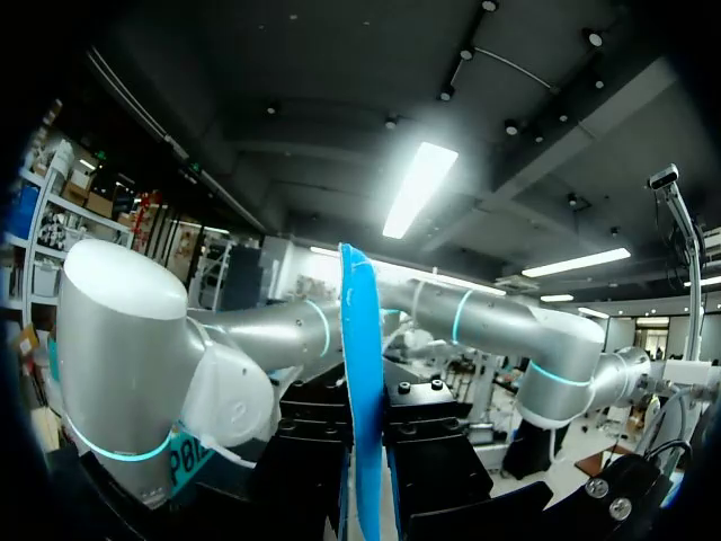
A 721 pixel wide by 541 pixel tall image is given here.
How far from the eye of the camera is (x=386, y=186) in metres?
2.75

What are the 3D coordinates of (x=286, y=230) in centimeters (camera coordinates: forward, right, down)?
(426.9, -152.3, -87.8)

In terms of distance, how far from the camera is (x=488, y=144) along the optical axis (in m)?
1.69

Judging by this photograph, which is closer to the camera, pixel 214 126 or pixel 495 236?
pixel 214 126

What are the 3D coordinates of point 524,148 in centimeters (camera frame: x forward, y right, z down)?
(143.0, 129.2, -105.9)

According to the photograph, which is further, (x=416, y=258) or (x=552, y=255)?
(x=416, y=258)

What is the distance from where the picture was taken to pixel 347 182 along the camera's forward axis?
2846 millimetres

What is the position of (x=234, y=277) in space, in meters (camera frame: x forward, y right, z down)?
(1.683, -1.049, 0.007)

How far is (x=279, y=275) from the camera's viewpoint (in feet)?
14.11

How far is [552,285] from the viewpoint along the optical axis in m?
4.04

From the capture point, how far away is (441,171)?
168.4cm

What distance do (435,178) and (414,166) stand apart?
0.21 m

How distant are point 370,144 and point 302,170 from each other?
110.2 cm

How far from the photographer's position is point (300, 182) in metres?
3.08

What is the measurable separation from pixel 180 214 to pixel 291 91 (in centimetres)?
326.0

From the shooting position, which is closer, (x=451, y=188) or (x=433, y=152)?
(x=433, y=152)

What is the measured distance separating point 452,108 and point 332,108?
1.05 metres

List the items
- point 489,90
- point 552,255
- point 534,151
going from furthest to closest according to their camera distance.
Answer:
point 552,255
point 534,151
point 489,90

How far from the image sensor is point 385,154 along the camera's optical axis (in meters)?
2.14

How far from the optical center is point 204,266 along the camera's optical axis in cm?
355.3

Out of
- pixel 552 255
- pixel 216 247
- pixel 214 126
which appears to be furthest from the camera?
pixel 216 247

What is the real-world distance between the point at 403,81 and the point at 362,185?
5.201ft

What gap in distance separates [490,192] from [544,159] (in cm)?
84.6
